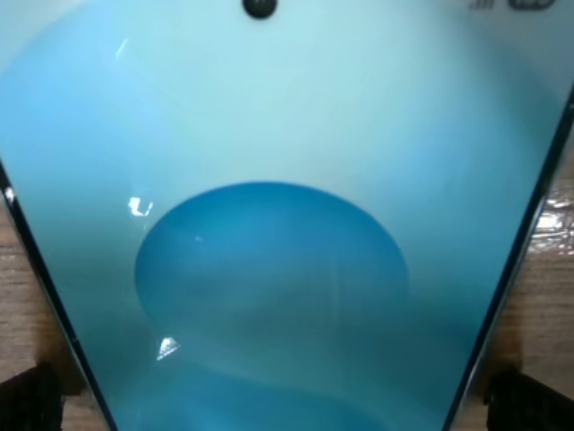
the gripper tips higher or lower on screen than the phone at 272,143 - Lower.
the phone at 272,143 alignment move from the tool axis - Left 0mm, up 56mm.
